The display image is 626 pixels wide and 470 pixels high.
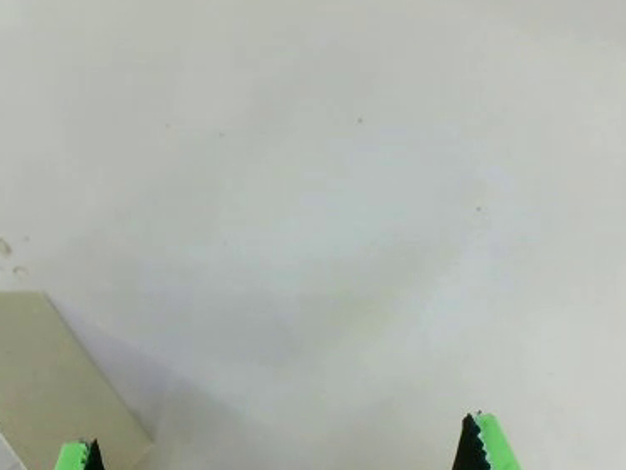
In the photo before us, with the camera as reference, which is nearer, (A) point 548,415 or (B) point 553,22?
(A) point 548,415

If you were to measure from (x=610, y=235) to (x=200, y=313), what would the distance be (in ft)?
0.571

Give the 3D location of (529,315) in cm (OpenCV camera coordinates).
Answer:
(8.8, 3.1, 23.3)

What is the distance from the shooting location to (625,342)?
230mm

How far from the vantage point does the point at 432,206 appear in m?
0.241

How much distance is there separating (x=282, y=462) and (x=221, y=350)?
5.1 cm

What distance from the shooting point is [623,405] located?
0.741 ft

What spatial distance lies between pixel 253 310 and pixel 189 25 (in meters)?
0.129

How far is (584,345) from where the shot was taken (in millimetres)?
230

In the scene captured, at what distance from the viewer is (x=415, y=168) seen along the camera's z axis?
24.4 cm

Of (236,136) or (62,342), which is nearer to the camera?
(62,342)

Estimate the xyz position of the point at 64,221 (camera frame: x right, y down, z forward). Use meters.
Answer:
(-0.107, -0.007, 0.247)

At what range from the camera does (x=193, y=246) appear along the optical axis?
0.243 metres

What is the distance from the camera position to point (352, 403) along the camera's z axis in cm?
23.1

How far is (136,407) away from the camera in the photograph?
23.4cm

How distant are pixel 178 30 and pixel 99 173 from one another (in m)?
0.073

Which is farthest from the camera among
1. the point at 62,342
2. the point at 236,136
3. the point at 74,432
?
the point at 236,136

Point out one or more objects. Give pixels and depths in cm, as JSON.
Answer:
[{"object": "bare table", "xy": [380, 136], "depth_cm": 24.7}]
